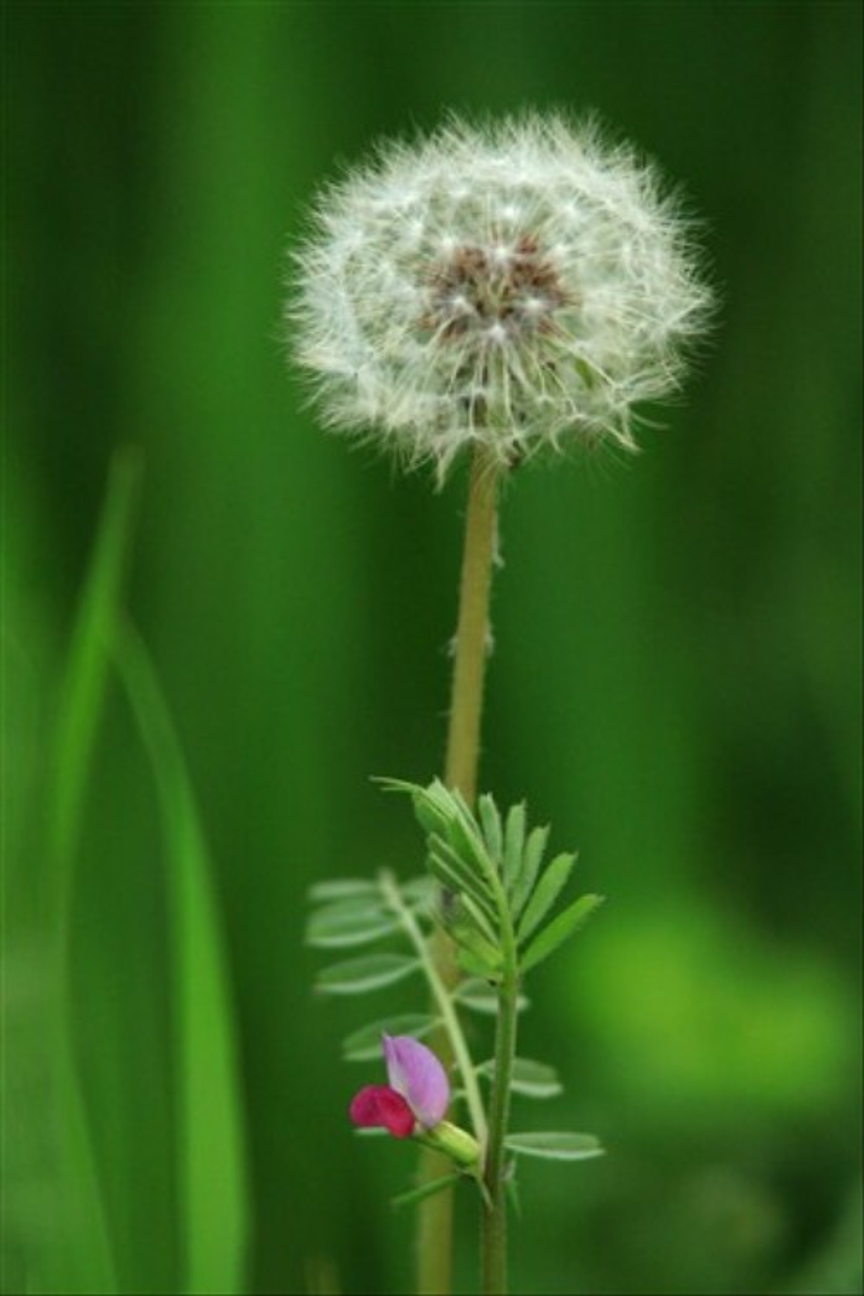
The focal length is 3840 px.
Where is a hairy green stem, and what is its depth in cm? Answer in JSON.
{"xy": [443, 1004], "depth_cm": 42.4}
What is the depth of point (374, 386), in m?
0.417
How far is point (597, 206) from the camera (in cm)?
43.5
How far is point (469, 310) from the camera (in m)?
0.405
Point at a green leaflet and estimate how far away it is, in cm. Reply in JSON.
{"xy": [365, 973], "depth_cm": 46.4}
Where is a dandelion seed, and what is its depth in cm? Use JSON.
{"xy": [495, 291], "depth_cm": 40.5}
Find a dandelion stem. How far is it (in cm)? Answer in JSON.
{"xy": [472, 626], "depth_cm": 40.6}
